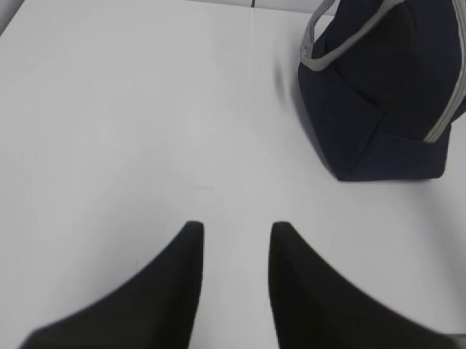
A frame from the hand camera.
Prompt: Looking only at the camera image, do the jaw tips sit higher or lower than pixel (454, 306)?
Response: higher

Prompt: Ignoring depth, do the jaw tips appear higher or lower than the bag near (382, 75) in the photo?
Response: lower

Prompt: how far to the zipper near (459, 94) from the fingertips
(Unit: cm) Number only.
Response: 31

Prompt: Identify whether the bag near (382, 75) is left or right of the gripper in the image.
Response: right

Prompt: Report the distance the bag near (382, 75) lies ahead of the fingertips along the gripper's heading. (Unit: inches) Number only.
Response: 10

